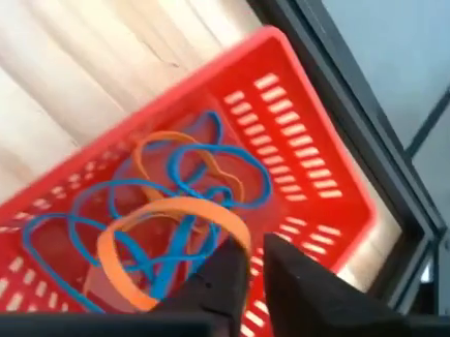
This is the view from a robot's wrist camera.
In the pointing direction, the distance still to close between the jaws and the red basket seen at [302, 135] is 7.6 centimeters.
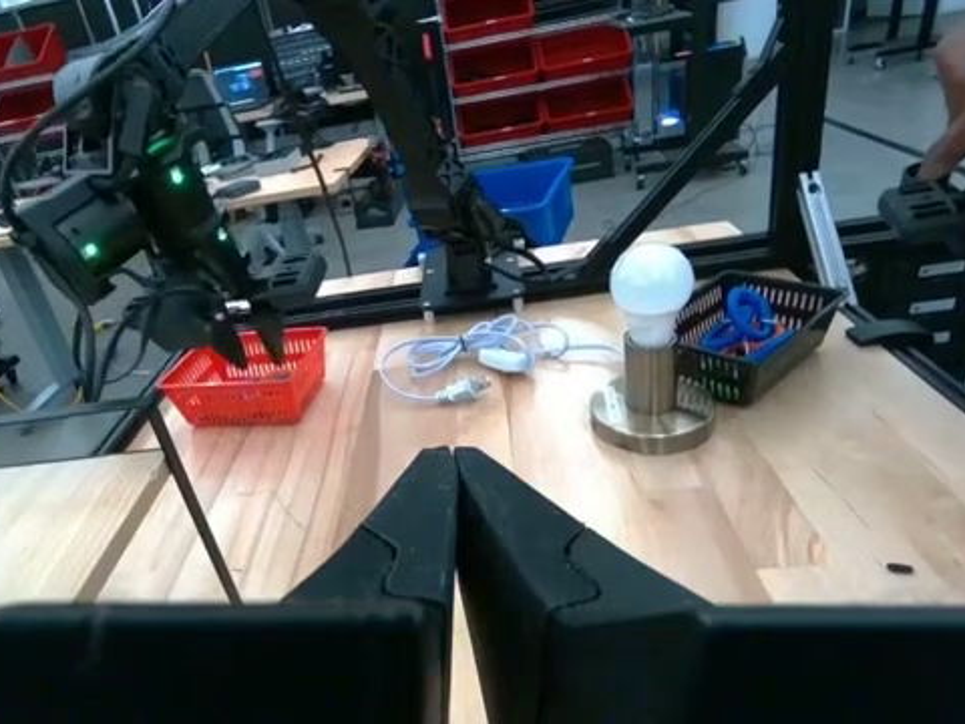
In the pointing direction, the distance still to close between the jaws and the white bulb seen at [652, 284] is 36.8 centimeters.
